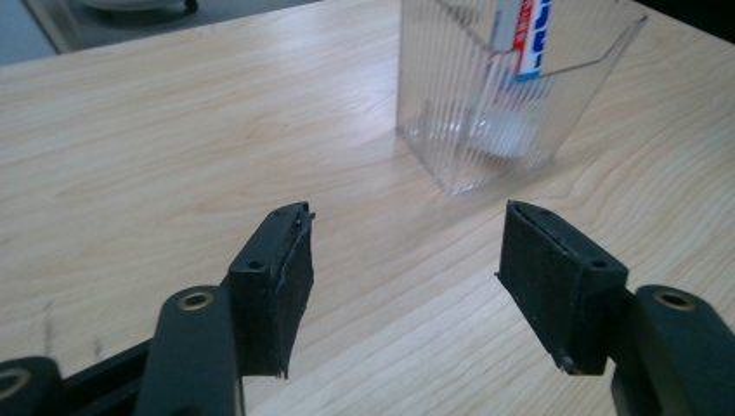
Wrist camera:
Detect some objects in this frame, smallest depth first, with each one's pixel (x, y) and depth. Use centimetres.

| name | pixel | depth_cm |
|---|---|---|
| clear plastic container | [467, 110] | 20.6 |
| toothpaste tube | [529, 39] | 21.6 |

